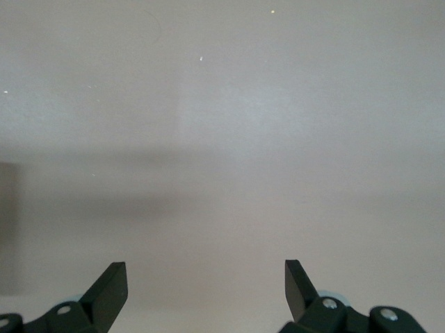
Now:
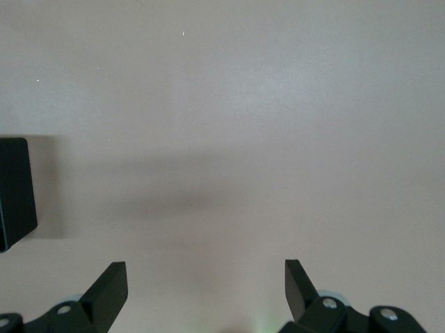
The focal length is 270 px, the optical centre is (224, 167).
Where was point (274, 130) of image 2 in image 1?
[293, 181]
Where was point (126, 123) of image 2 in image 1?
[115, 158]
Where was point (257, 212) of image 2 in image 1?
[264, 274]
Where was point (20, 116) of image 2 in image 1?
out of view
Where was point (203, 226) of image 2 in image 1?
[198, 288]
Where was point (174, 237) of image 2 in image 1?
[161, 300]
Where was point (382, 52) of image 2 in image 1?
[416, 108]
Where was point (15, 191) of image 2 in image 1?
out of view
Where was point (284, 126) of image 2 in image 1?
[304, 178]
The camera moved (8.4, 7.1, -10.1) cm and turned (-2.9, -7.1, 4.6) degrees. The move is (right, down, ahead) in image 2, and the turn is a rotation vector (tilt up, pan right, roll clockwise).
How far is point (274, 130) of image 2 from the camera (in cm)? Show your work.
In image 1: (293, 181)
Lens distortion: small
Corrected for the turn = (293, 181) rotated by (2.9, 7.1, -4.6) degrees = (330, 160)
Shift in x = 330 - 274 = 56 px
Pixels from centre = 330 - 224 = 106 px
Depth = (focal length * move right - pixels from centre * move ahead) / shift = (270 * 8.4 - 106 * (-10.1)) / 56 = (2268 - (-1070.6)) / 56 = 3338.6 / 56 = 59.6 cm
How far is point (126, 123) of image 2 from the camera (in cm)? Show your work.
In image 1: (115, 158)
Lens distortion: small
Corrected for the turn = (115, 158) rotated by (2.9, 7.1, -4.6) degrees = (151, 152)
Shift in y = 152 - 123 = 29 px
Pixels from centre = 152 - 167 = -15 px
Depth = (focal length * move down - pixels from centre * move ahead) / shift = (270 * 7.1 - (-15) * (-10.1)) / 29 = (1917 - 151.5) / 29 = 1765.5 / 29 = 60.9 cm
